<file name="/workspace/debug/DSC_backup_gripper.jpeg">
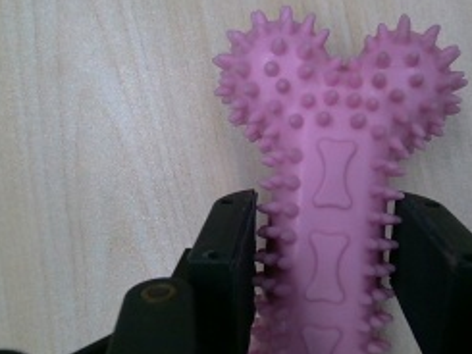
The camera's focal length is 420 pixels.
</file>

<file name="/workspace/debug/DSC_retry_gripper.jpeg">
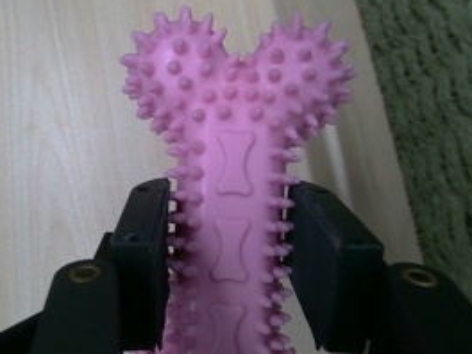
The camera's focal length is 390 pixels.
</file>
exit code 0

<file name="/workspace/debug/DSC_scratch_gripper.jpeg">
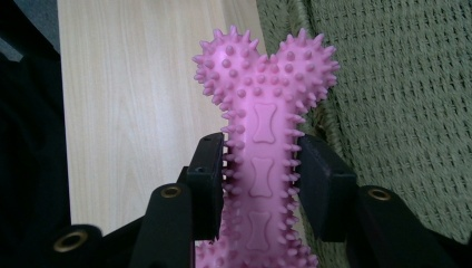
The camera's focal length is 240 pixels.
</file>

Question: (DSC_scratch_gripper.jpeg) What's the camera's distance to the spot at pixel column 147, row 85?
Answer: 28.1 centimetres.

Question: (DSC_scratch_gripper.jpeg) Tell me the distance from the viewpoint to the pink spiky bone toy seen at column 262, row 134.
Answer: Maybe 7.6 centimetres.

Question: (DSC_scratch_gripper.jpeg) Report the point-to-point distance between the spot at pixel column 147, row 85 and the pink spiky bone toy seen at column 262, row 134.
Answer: Somewhere around 24.0 centimetres.

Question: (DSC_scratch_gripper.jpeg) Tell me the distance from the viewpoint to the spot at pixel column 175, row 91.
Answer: The spot at pixel column 175, row 91 sits about 27.7 centimetres away.

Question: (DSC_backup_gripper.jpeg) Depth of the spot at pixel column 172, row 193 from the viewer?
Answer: 12.4 centimetres.

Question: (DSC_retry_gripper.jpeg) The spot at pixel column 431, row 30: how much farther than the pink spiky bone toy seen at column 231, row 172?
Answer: The spot at pixel column 431, row 30 is 9.0 centimetres farther back.

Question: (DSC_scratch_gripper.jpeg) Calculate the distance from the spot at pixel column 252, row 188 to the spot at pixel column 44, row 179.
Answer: Looks like 36.1 centimetres.

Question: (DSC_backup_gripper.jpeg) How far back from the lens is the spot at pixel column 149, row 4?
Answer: Roughly 12.9 centimetres.

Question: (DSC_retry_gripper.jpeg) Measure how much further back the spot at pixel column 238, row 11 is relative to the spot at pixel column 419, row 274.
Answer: The spot at pixel column 238, row 11 sits 14.4 centimetres further back.

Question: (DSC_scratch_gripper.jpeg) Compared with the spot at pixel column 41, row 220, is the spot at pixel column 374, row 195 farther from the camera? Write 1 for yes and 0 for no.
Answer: 0

